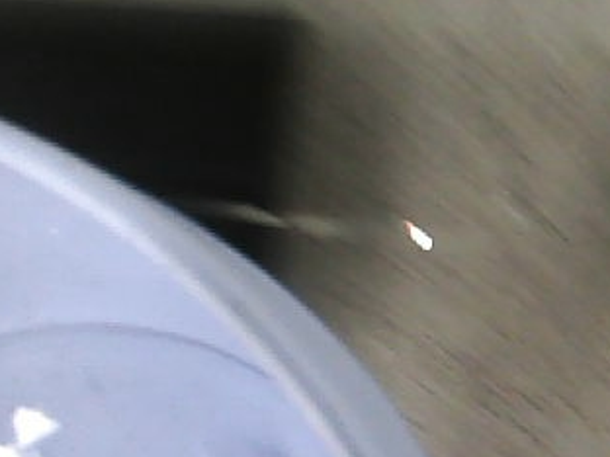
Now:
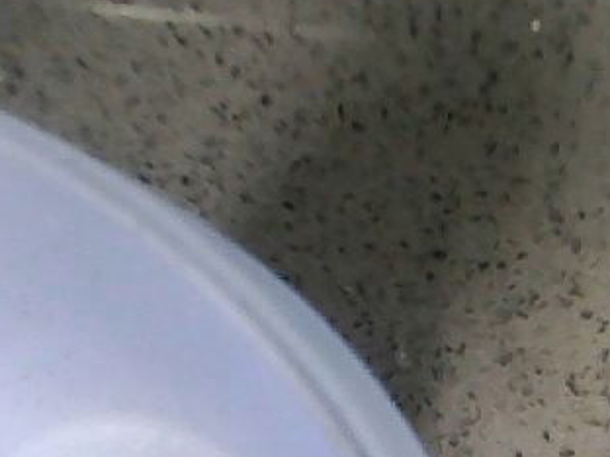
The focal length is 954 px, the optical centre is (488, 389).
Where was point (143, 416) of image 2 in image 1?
out of view
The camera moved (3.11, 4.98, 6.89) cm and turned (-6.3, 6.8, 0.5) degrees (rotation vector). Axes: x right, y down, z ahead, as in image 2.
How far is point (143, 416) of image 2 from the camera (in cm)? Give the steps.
Match in image 1: out of view, so can't triangulate
Depth: about 14.3 cm
